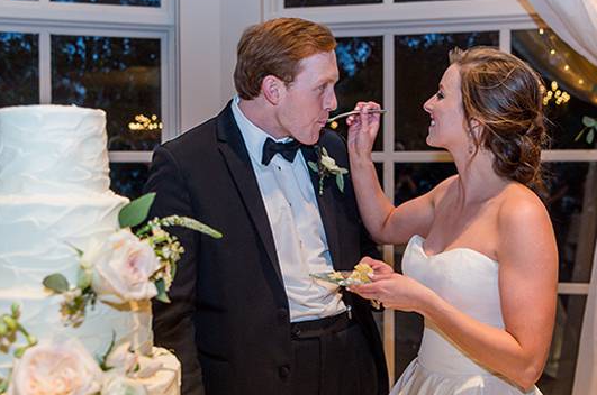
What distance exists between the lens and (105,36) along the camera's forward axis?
10.5ft

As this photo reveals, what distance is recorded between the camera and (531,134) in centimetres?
193

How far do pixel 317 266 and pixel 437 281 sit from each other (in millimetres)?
349

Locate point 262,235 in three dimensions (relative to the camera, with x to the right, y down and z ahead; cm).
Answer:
(-9, 10, 200)

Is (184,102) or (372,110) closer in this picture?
(372,110)

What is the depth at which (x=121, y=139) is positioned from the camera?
3.23 meters

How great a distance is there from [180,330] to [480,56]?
1.00 m

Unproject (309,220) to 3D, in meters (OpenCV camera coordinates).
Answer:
(0.03, 0.06, 2.15)

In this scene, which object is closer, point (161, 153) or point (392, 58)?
point (161, 153)

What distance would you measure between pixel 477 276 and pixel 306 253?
1.58ft

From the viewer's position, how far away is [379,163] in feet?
10.3

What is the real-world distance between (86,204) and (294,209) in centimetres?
98

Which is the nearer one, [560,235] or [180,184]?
[180,184]

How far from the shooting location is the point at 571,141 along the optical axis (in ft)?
9.78

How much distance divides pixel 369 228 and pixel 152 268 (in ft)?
4.33

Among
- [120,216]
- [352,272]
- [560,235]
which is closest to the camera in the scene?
[120,216]

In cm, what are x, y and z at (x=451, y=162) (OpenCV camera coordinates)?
(60, -14, 309)

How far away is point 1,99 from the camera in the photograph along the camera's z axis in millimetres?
3134

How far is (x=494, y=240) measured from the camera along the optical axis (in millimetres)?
1860

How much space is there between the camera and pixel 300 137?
2108 mm

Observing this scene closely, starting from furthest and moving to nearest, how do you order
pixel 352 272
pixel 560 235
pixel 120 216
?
pixel 560 235, pixel 352 272, pixel 120 216

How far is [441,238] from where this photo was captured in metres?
2.05

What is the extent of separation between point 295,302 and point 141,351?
0.78 metres
